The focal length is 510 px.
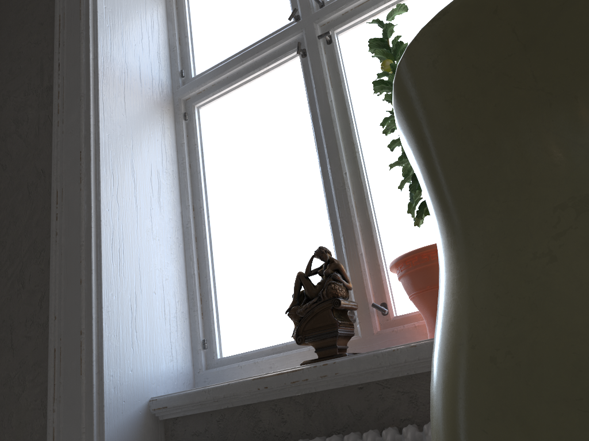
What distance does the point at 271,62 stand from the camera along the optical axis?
1.95 metres

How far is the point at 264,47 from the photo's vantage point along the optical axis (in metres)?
1.94

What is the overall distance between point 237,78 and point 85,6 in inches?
24.3

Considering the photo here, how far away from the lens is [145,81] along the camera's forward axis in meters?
2.02

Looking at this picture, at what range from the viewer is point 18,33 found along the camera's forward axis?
2197mm

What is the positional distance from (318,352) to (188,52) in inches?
58.3

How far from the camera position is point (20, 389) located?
165cm

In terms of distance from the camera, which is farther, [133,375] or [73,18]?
[73,18]

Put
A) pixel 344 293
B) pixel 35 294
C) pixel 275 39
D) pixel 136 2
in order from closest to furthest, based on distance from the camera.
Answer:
pixel 344 293 < pixel 35 294 < pixel 275 39 < pixel 136 2

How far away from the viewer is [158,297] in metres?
1.74

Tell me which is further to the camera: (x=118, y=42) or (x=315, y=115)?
(x=118, y=42)

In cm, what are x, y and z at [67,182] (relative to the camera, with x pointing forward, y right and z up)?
(172, -84, 13)

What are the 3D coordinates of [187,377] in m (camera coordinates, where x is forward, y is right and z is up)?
(1.74, -0.44, -0.54)

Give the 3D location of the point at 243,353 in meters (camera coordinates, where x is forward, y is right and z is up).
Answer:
(1.72, -0.25, -0.45)

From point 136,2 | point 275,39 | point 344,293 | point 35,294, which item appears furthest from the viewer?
point 136,2

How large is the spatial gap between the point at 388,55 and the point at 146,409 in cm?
129

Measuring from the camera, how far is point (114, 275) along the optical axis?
5.27ft

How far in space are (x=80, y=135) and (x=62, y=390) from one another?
0.83m

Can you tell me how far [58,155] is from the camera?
5.83 ft

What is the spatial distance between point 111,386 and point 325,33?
134 cm

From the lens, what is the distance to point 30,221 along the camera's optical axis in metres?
1.83

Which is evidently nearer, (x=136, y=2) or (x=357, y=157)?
(x=357, y=157)

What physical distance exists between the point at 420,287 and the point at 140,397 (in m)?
0.93
